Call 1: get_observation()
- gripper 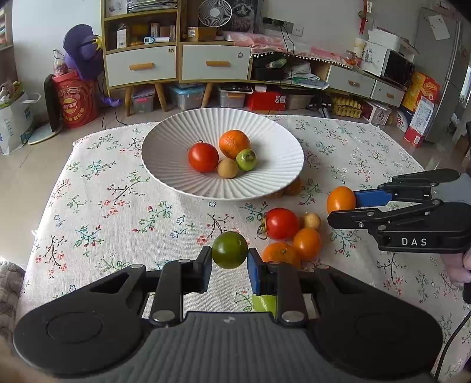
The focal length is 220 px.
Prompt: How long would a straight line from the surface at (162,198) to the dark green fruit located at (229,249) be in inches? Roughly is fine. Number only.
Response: 6

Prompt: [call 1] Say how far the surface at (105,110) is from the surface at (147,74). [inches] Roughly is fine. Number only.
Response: 15

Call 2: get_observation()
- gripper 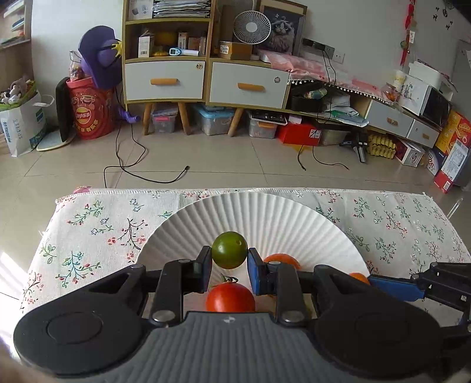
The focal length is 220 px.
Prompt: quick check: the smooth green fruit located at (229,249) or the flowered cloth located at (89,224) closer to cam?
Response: smooth green fruit

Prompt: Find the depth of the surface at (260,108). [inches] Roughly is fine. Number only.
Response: 39

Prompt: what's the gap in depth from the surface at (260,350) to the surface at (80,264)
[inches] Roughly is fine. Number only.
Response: 6

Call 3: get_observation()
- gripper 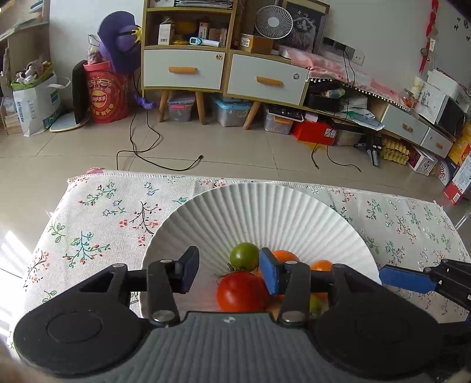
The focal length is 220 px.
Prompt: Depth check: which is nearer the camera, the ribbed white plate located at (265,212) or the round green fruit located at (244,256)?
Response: round green fruit

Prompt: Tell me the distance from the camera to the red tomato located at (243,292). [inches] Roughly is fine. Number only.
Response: 6

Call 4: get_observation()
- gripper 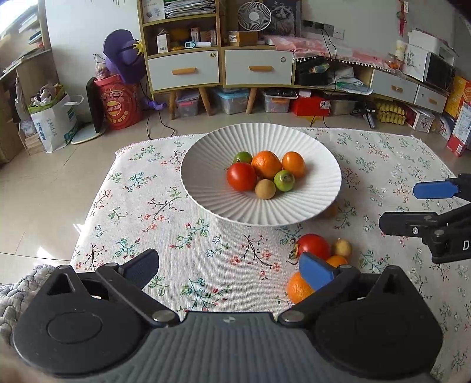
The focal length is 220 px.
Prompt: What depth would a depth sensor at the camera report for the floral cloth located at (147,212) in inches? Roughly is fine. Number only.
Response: 11

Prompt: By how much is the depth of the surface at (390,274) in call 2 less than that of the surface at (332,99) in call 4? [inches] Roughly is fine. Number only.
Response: 35

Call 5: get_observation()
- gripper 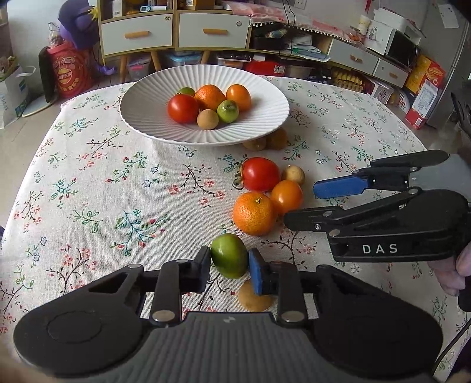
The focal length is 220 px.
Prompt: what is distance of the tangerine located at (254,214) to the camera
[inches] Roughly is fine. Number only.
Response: 7

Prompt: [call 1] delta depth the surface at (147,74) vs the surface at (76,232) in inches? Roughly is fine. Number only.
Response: 28

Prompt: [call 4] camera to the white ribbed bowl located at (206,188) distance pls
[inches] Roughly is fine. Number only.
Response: 10

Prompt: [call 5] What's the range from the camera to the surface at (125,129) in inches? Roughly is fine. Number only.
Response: 10

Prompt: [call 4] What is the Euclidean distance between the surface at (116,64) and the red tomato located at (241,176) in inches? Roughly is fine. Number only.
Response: 43

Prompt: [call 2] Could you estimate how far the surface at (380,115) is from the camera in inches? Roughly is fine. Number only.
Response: 40

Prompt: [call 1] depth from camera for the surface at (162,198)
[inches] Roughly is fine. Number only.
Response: 10

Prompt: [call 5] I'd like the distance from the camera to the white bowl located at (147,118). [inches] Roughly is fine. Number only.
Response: 9

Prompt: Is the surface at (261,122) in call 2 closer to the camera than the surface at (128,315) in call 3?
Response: No.

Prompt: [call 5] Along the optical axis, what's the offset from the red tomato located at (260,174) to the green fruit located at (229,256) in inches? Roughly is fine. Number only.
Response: -2

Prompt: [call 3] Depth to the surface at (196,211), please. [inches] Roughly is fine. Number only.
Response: 8

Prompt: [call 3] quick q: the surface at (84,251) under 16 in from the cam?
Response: Yes.

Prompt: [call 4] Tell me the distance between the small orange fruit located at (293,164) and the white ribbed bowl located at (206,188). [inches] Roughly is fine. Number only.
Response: 5

